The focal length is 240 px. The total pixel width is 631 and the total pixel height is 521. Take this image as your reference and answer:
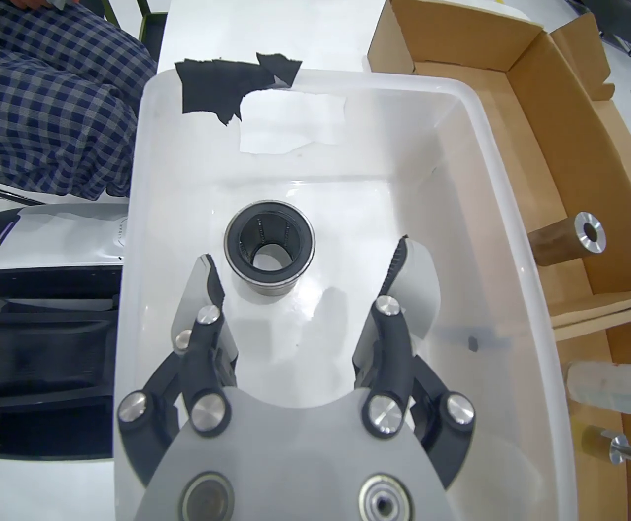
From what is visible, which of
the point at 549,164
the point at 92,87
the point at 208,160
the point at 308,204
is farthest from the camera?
the point at 92,87

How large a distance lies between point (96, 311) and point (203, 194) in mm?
455

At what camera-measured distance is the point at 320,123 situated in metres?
0.16

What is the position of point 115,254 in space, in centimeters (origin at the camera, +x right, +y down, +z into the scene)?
(-33.6, 0.5, 40.9)

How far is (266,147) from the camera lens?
17.9cm

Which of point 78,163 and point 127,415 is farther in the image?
point 78,163

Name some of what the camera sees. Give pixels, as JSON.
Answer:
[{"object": "clear plastic tub", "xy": [497, 163]}, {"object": "black ring-shaped bearing", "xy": [269, 260]}]

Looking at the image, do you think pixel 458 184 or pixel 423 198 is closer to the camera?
pixel 458 184

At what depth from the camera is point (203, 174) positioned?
0.20m

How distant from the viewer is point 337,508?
4.3cm

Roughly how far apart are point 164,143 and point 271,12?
0.30 m

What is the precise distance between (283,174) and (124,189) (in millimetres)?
348

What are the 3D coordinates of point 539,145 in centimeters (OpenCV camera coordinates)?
(29.2, -13.2, 26.5)

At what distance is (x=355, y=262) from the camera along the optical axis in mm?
209

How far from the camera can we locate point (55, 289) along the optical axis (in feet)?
1.48

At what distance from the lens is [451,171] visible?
0.15m

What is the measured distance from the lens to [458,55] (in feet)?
0.89

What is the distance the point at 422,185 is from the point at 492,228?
0.07 meters
